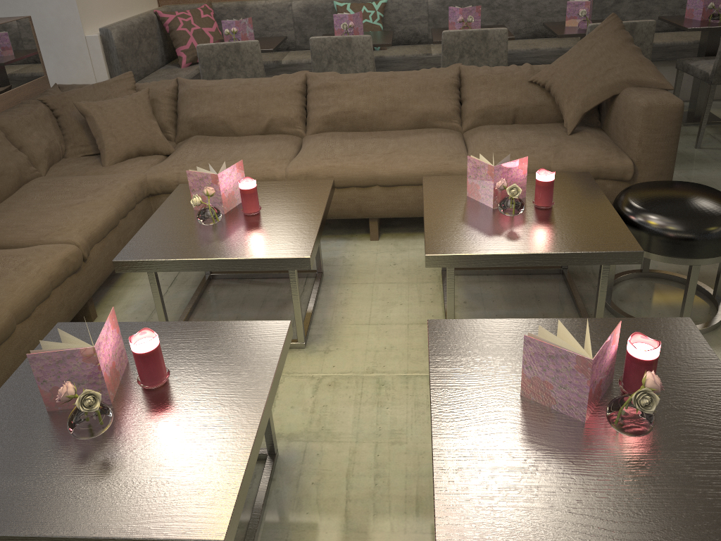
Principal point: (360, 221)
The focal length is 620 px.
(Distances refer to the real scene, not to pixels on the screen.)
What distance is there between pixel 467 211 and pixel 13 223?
1717 mm

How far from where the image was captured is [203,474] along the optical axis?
121cm

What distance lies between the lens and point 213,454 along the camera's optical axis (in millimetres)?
1249

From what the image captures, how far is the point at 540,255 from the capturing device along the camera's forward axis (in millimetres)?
1904

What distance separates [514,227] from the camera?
2.07 m

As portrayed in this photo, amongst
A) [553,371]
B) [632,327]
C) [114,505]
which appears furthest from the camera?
[632,327]

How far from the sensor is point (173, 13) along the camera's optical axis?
15.3 feet

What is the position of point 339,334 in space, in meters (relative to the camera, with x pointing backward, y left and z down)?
(-2.28, 0.08, 0.41)

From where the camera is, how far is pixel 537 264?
1.92 meters

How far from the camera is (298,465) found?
1738 millimetres

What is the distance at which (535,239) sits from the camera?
6.51 ft

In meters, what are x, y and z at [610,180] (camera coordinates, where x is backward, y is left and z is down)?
(-2.68, -1.08, -0.18)

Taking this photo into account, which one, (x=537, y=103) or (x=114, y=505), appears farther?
(x=537, y=103)

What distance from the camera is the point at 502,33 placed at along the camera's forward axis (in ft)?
11.7

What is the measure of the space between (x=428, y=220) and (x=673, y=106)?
3.93 ft

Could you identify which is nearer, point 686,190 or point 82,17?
point 686,190

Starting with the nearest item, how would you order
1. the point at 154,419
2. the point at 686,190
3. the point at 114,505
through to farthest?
the point at 114,505
the point at 154,419
the point at 686,190

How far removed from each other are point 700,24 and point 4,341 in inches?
160

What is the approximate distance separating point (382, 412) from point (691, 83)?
12.9 ft

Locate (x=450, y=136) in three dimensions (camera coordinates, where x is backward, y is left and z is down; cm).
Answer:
(-302, -44, -41)

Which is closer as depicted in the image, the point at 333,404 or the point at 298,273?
the point at 333,404

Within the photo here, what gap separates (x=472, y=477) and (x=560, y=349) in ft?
0.99

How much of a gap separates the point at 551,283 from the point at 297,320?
1048mm
